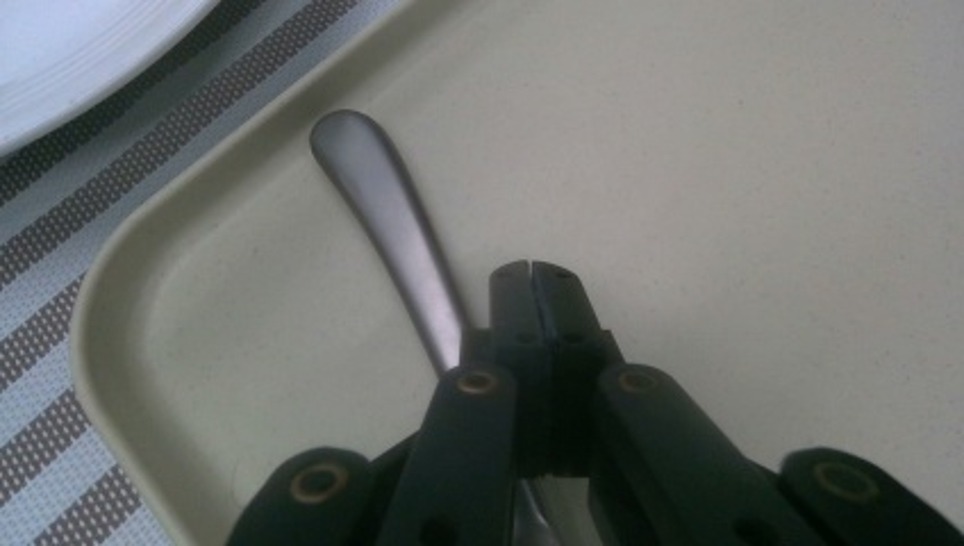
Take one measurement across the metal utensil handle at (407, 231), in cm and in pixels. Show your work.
Actual size ≈ 1.4 cm
Edges: (377, 249), (428, 220)
Size in pixels = √((428 − 377)² + (249 − 220)²) = 59 px
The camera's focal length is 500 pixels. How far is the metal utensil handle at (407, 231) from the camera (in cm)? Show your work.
Distance = focal length × actual size / size in pixels = 500 × 1.4 / 59 = 11.9 cm
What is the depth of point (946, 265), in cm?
11.7
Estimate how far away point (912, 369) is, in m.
0.111
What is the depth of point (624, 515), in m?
0.065
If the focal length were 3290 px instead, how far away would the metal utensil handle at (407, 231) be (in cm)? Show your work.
Distance = focal length × actual size / size in pixels = 3290 × 1.4 / 59 = 78.1 cm
